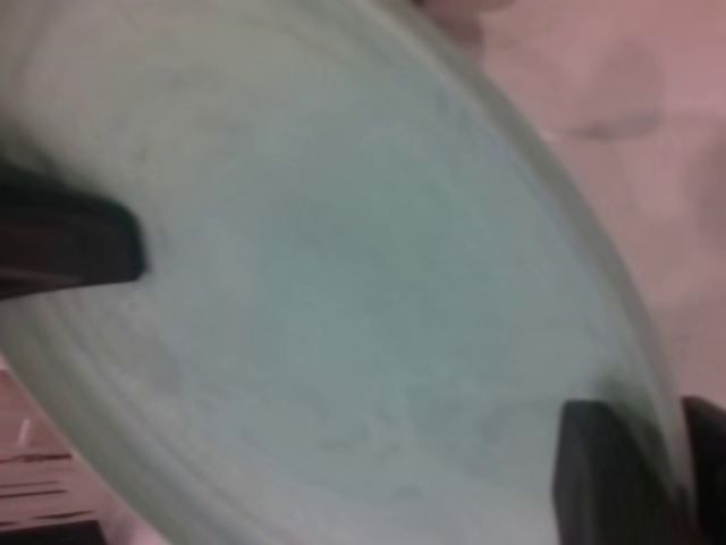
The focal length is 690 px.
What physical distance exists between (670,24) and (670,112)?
32 mm

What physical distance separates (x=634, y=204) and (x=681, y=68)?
0.048 metres

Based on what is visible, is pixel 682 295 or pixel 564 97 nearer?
pixel 682 295

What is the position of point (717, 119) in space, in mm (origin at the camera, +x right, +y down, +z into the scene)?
(117, -51, 225)

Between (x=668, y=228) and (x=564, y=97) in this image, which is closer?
(x=668, y=228)

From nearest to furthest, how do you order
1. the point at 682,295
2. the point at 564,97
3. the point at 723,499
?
the point at 723,499 < the point at 682,295 < the point at 564,97

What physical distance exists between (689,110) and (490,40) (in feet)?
0.322

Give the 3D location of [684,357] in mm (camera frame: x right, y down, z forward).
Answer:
(107, 26, 227)

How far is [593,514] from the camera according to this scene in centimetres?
9.0

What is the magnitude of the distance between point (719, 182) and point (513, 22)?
0.376 ft

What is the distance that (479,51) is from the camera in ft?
1.000

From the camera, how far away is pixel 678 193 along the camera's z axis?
233 millimetres

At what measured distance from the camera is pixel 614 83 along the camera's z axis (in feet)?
0.835

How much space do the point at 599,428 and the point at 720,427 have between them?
19mm

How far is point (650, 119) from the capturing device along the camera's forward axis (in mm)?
242

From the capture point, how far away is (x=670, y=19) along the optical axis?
0.241 meters

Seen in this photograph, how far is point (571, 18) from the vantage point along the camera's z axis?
271mm

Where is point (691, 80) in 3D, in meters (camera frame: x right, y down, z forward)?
(0.112, -0.066, 0.233)

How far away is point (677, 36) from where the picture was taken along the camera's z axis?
0.782ft

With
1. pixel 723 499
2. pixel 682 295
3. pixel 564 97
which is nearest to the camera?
pixel 723 499

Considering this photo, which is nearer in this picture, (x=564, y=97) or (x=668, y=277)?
(x=668, y=277)

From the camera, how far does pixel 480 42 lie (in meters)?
0.304

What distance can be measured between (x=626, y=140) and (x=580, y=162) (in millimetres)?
19
